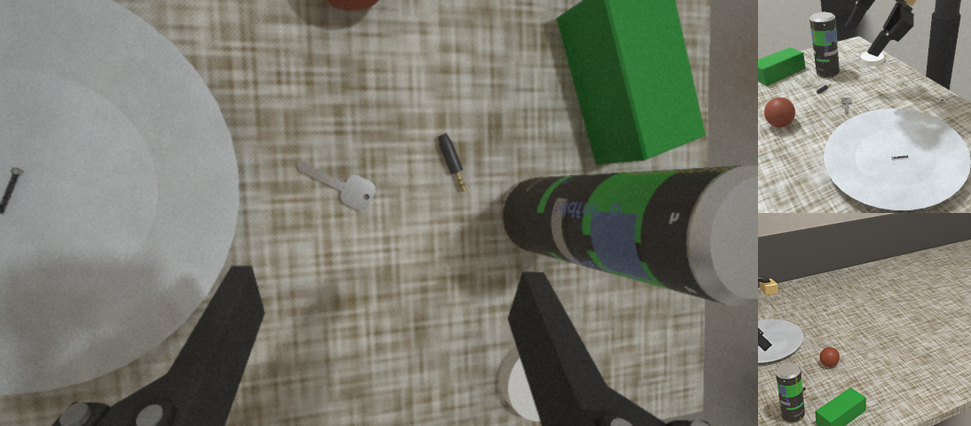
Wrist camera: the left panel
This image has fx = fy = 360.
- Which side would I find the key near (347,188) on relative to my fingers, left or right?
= left
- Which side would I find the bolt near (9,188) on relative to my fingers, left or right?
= left
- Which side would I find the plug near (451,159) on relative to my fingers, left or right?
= right
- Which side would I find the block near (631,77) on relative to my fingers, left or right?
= right
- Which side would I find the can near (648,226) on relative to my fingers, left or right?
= right
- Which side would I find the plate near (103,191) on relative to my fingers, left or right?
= left
